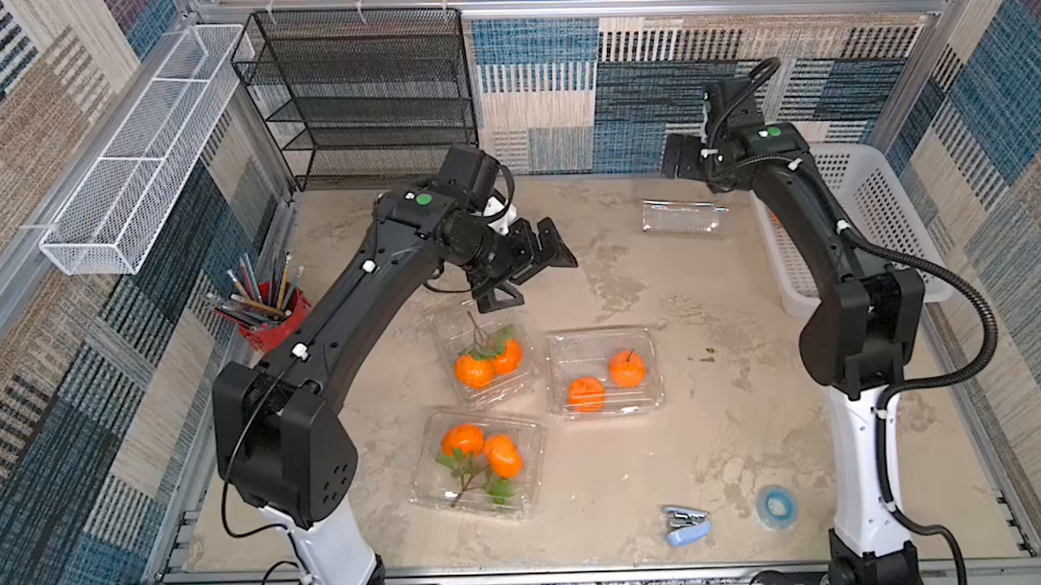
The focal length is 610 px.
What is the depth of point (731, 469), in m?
0.86
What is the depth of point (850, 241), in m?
0.61
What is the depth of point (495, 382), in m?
0.88
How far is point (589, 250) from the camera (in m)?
1.12
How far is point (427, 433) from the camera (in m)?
0.84
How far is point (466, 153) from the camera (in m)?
0.67
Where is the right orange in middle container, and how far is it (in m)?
(627, 368), 0.913 m
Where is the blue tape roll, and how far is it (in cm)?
(777, 508), 83.0 cm
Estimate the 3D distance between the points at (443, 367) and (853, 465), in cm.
55.8
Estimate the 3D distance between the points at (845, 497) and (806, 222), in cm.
30.8
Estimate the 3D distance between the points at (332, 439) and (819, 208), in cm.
52.4
